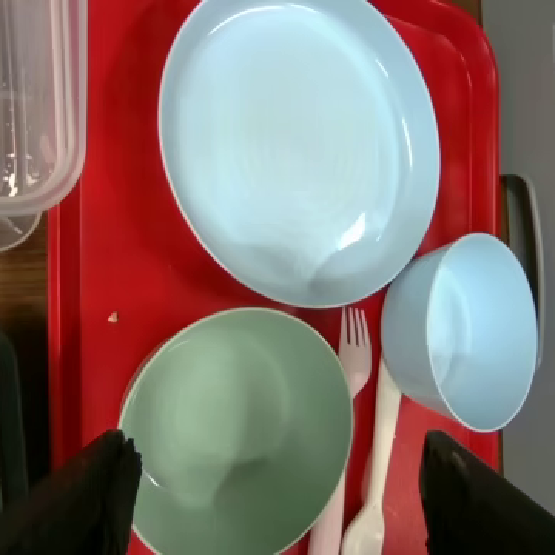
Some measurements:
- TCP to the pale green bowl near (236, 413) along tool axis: 141 mm.
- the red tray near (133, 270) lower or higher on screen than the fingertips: Higher.
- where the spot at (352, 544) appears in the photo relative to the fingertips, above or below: Below.
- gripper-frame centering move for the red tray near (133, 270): 71 mm left and 32 mm down.
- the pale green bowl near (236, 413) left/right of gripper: Left.
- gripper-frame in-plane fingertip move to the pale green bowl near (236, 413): 23 mm left and 113 mm down.
